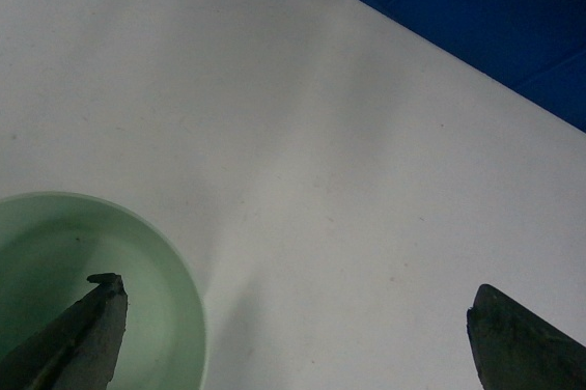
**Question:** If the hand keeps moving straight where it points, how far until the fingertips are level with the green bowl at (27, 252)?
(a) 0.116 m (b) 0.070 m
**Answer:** b

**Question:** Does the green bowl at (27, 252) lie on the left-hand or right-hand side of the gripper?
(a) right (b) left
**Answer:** b

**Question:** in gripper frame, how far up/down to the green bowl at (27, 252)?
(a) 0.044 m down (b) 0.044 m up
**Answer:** a

